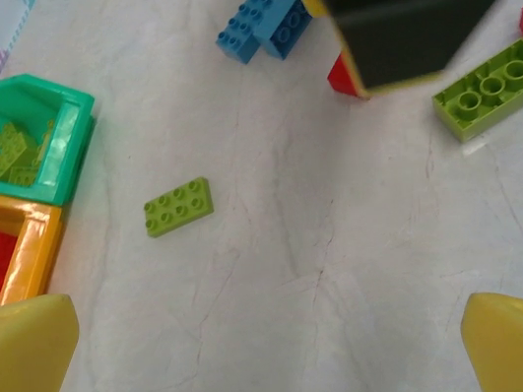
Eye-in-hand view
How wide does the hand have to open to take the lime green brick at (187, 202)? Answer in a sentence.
In reality, the lime green brick at (187, 202) is 32 mm wide.
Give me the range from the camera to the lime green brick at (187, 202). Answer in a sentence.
The range from the camera to the lime green brick at (187, 202) is 325 mm.
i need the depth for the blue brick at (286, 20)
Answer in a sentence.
From the viewpoint of this photo, the blue brick at (286, 20) is 325 mm away.
